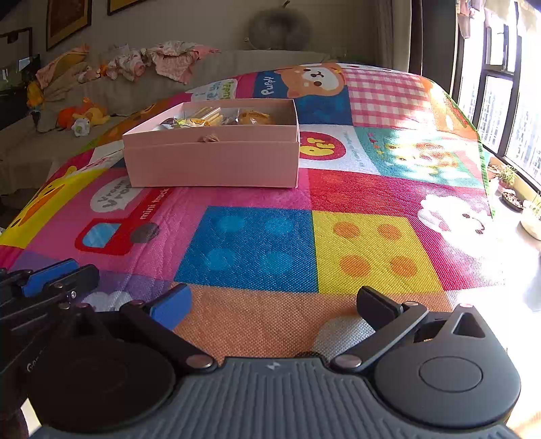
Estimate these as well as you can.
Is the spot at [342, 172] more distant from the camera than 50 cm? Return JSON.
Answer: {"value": false}
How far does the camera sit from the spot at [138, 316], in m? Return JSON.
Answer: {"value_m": 0.075}
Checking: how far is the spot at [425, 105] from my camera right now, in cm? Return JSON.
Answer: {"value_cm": 48.4}
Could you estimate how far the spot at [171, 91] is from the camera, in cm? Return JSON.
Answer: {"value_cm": 120.1}
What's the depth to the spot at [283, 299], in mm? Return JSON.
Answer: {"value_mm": 168}
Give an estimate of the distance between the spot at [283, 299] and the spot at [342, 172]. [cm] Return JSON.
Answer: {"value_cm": 21.5}
